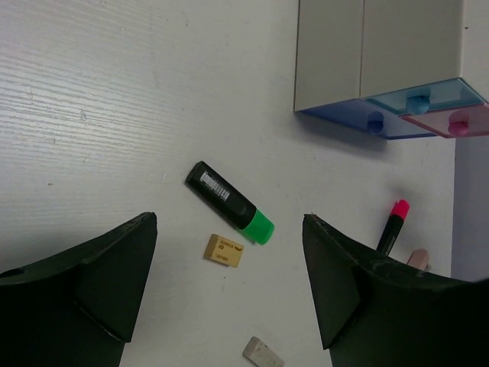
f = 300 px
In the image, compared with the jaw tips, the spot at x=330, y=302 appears lower.
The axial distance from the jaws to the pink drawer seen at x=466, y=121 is 18.2 cm.
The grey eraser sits 21.7 cm from the gripper's fingertips.
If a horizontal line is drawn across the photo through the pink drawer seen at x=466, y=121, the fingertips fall below it.
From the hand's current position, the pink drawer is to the right.
